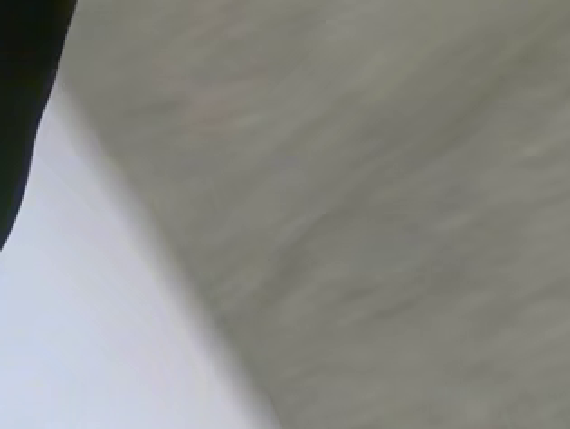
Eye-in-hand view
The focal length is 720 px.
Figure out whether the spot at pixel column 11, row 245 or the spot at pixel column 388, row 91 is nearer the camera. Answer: the spot at pixel column 11, row 245
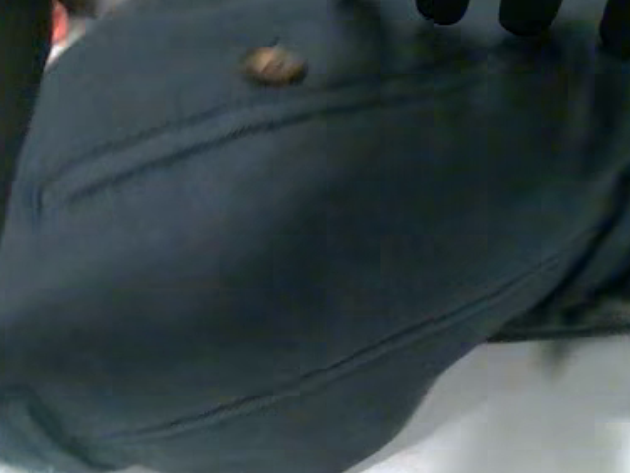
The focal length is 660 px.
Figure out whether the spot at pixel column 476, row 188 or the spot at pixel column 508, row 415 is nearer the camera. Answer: the spot at pixel column 476, row 188
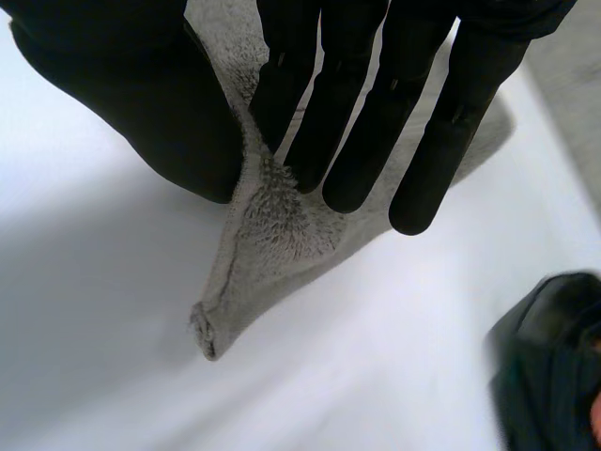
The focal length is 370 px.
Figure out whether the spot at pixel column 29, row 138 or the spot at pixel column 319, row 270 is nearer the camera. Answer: the spot at pixel column 29, row 138
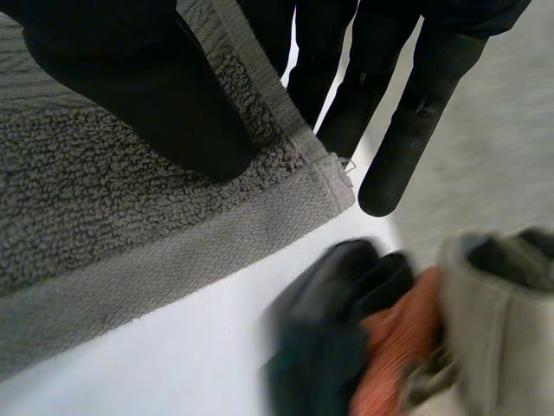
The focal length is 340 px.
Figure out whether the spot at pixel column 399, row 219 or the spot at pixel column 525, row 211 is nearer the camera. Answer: the spot at pixel column 525, row 211
